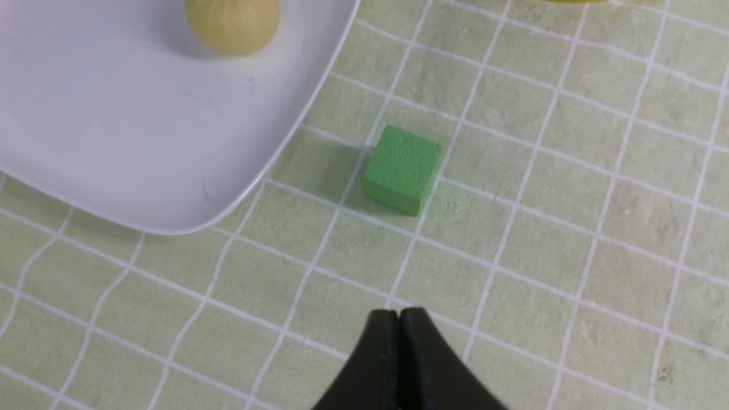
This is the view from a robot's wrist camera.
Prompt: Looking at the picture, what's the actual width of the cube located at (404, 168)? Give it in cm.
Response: ~3.6 cm

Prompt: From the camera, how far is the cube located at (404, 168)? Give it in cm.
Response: ~27.5 cm

